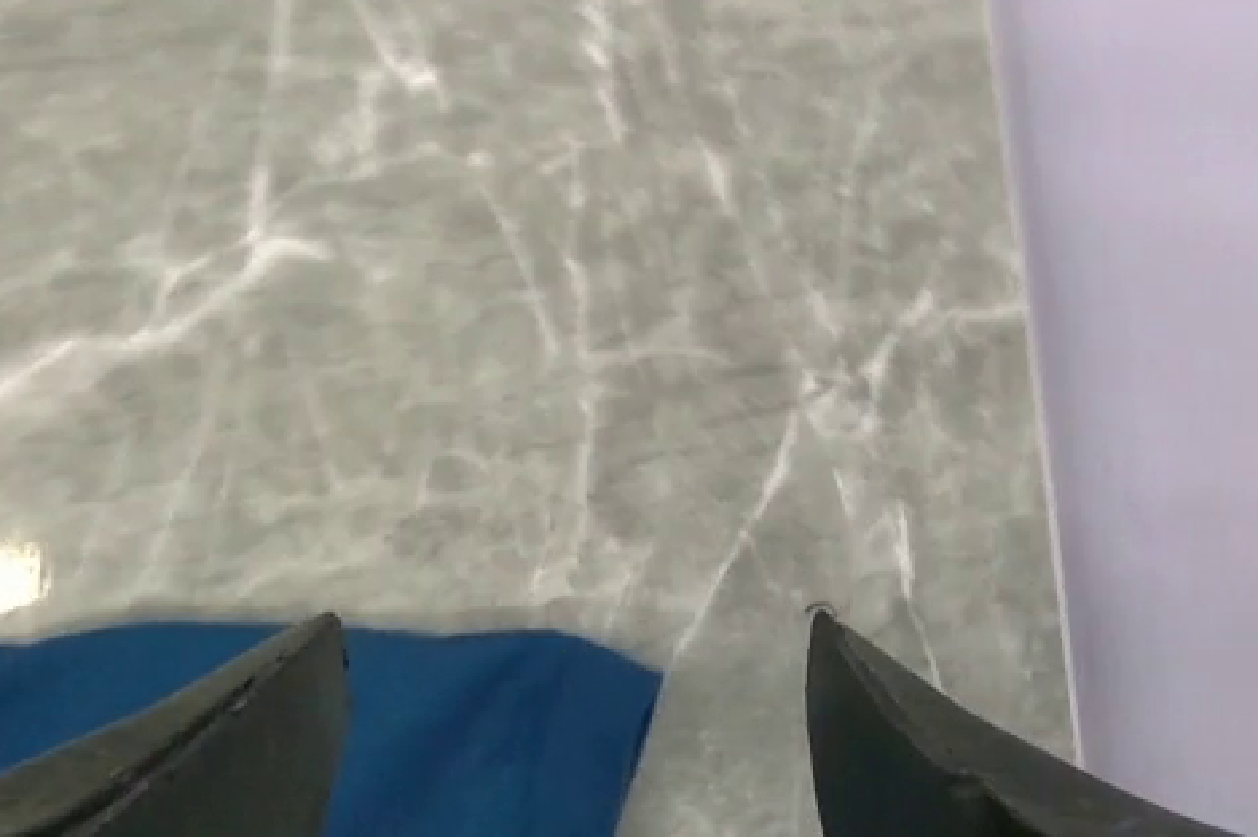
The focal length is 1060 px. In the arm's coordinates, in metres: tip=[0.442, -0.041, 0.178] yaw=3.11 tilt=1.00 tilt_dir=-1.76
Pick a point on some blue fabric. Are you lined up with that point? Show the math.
Blue fabric: at (494, 747)
Spot straight below the gripper: (458, 633)
Error right in the image ≈ 0.009 m
Error up in the image ≈ -0.032 m
Image right, in the arm's axes = (cos(yaw), sin(yaw)) = (cos(3.11), sin(3.11)) = (-1.000, 0.032)
Image up, in the arm's axes = (-sin(yaw), cos(yaw)) = (-0.032, -1.000)
Move = error right · image right + error up · image up = 0.009 · (-1.000, 0.032) + (-0.032) · (-0.032, -1.000) = (-0.008, 0.032) m
New position = tip + move = (0.442, -0.041) + (-0.008, 0.032) = (0.434, -0.009) m
Distance to move = √((-0.008)² + 0.032²) = 0.033 m
Lined up (within 0.02 m)? 0.033 ≥ 0.02, so no
